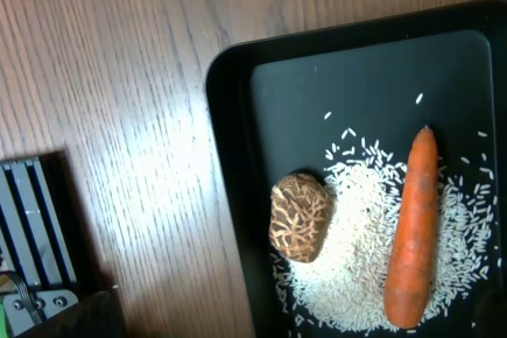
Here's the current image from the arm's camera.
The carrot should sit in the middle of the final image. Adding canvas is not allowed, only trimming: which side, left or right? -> left
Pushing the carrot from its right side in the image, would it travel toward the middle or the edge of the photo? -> the middle
